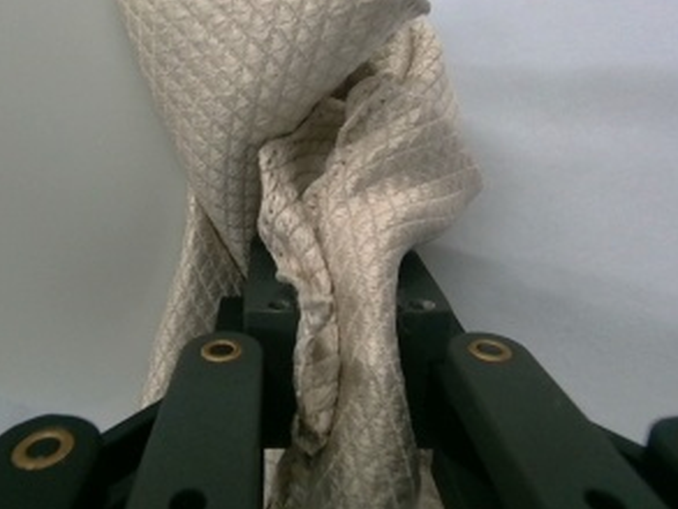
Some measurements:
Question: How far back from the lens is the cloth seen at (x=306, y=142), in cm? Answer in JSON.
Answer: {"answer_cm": 9.2}

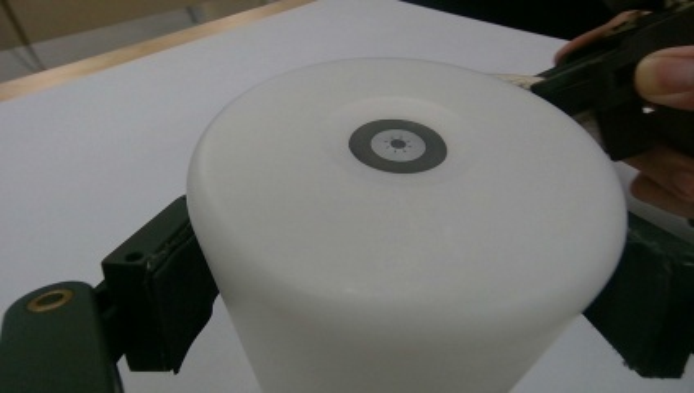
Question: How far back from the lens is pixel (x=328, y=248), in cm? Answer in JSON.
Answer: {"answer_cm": 5.0}

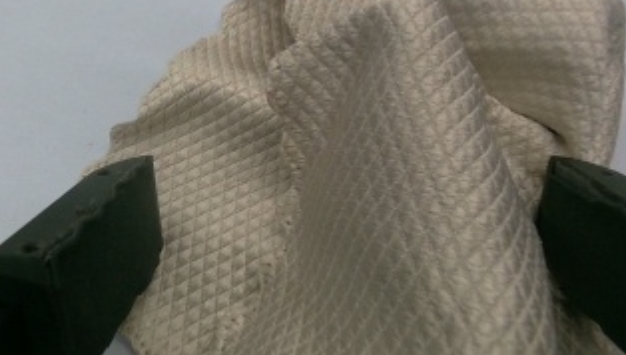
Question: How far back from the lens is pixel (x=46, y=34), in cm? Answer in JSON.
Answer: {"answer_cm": 13.2}

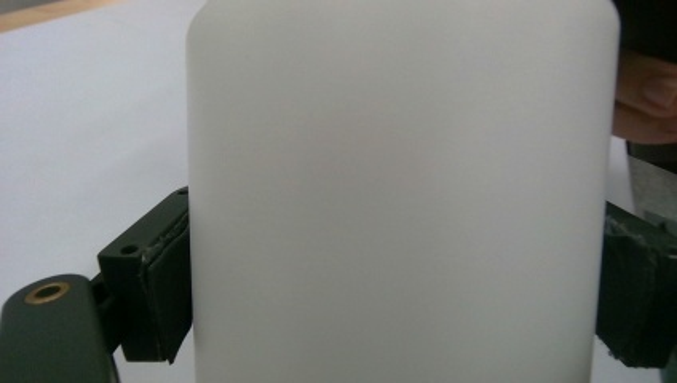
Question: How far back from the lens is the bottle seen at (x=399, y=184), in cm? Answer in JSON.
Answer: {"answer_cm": 5.8}

